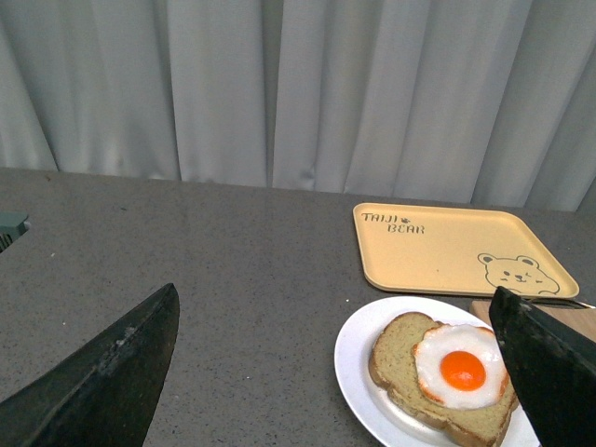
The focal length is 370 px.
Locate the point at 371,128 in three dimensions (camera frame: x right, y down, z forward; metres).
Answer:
(0.130, -0.179, 0.657)

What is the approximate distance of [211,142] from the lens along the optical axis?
27.90 inches

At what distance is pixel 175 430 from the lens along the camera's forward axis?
0.337m

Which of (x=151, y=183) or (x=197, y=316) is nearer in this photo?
(x=197, y=316)

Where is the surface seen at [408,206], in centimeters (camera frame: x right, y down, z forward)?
(20.9, -4.3, 70.3)

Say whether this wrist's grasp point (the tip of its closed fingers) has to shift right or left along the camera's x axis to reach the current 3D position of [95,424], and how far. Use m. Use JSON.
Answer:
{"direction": "left", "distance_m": 0.046}

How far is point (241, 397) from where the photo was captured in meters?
0.369

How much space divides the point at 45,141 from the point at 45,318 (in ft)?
1.496

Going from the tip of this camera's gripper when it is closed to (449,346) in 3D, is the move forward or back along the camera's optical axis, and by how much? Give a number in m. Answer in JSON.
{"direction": "forward", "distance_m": 0.256}

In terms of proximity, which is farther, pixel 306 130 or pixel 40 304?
pixel 306 130

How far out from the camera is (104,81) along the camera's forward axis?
2.171 feet

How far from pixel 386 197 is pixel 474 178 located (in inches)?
6.74

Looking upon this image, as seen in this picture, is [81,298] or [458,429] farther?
[81,298]

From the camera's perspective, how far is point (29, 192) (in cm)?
69.0

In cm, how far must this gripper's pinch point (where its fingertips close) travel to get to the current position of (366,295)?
42.1

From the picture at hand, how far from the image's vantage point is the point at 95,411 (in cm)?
6.5

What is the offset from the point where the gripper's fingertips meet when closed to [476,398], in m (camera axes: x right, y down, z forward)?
(0.149, 0.132, 0.226)

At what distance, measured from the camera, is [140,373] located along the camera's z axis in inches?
3.07

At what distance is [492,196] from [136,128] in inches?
27.99

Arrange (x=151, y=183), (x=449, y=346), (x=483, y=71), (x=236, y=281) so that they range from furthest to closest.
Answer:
(x=151, y=183), (x=483, y=71), (x=236, y=281), (x=449, y=346)

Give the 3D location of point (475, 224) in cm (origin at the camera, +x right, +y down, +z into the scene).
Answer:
(32.5, -0.8, 67.6)

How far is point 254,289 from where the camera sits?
504 millimetres

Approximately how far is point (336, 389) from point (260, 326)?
0.118 m

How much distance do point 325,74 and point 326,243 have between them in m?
0.285

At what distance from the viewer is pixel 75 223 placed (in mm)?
614

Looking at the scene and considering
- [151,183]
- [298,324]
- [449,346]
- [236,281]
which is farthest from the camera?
[151,183]

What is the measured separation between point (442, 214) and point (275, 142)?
0.342 metres
